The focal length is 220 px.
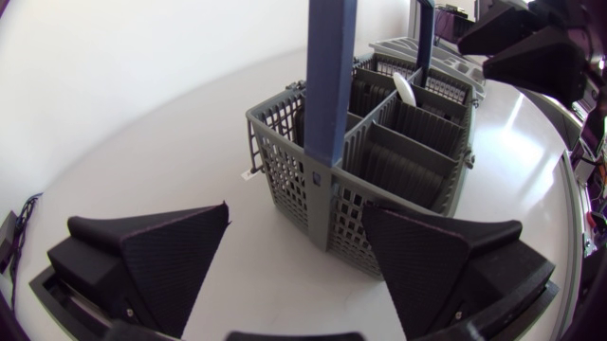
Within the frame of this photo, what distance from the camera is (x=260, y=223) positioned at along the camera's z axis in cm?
21.7

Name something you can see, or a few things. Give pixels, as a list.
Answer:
- basket (379, 161)

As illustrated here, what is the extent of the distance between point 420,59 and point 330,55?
0.795 feet

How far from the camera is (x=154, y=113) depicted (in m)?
0.451

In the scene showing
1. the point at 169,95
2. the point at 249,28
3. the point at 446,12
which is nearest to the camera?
the point at 169,95

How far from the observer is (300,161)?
0.123 meters

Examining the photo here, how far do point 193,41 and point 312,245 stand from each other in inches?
21.36

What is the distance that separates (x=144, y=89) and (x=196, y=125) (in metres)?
0.226

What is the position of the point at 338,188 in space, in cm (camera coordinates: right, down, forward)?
(2.4, 1.8, 11.4)

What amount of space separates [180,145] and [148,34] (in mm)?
314

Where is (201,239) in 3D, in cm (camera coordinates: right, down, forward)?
(-3.7, 3.4, 7.6)

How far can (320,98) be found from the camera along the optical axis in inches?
3.47

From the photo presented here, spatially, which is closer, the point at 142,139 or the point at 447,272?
the point at 447,272

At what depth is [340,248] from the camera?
0.167 metres

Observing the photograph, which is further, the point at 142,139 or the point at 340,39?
the point at 142,139

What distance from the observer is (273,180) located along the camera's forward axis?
180 millimetres

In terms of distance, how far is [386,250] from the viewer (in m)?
0.077

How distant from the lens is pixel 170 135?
1.185 ft
